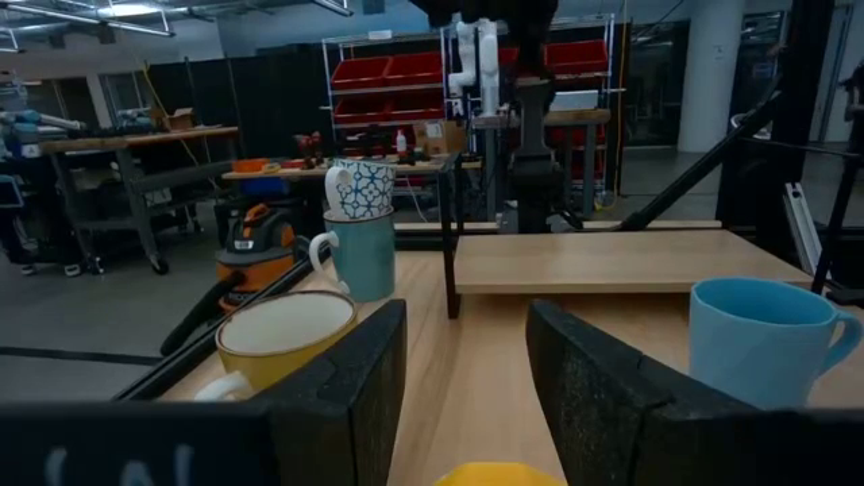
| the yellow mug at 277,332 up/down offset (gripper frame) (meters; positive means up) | -0.10 |
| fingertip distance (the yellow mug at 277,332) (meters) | 0.22 |
